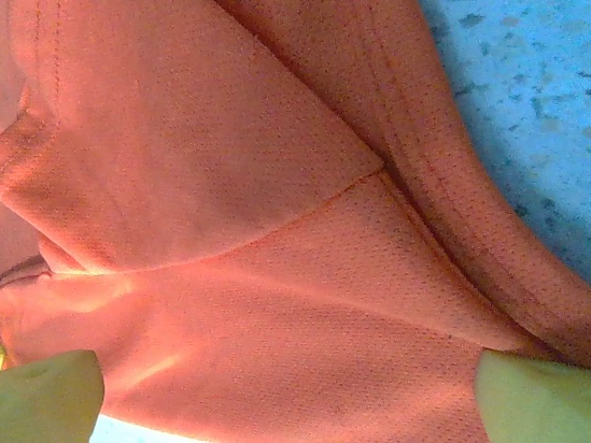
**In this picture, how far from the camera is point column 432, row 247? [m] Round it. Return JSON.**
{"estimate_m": 0.09}

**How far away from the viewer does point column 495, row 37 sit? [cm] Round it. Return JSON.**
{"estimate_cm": 7}

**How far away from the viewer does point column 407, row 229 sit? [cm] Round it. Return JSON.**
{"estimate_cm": 9}

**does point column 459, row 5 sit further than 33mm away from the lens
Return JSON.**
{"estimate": true}

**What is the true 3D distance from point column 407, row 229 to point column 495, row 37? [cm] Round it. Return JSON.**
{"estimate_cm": 4}

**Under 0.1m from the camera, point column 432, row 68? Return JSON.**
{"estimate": true}

